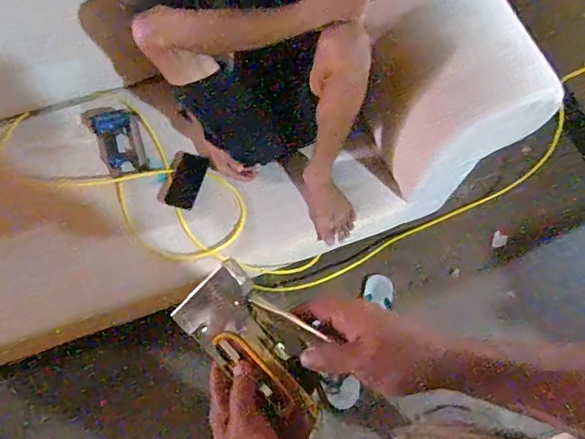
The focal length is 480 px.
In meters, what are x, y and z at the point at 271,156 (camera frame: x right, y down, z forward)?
(-0.055, -0.167, 1.270)

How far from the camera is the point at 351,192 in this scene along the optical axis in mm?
1250

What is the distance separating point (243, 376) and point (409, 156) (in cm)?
92.4

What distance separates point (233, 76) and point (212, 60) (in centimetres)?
6.2

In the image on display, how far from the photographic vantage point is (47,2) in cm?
127.3

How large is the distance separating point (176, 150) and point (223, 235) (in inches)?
11.80

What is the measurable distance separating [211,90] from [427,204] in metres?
0.623

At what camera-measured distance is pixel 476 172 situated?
4.991 ft

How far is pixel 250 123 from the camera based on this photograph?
48.86 inches

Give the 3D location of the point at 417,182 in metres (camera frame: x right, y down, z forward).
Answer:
(0.326, -0.095, 1.247)

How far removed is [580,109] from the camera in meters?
1.563

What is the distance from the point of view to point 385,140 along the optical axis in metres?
1.247

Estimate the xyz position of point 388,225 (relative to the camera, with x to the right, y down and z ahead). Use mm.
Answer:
(252, 16, 1249)

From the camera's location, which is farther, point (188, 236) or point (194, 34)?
point (188, 236)

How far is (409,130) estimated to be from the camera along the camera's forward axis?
3.981 ft

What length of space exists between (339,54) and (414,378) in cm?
79.2

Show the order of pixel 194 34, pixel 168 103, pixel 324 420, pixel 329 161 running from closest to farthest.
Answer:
pixel 324 420 → pixel 194 34 → pixel 329 161 → pixel 168 103

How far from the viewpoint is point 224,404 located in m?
0.435

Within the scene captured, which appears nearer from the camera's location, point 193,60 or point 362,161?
point 193,60

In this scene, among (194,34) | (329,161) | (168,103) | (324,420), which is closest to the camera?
(324,420)

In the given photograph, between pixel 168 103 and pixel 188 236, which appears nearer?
pixel 188 236

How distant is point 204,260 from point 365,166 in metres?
0.484

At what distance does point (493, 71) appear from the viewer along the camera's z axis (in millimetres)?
1052
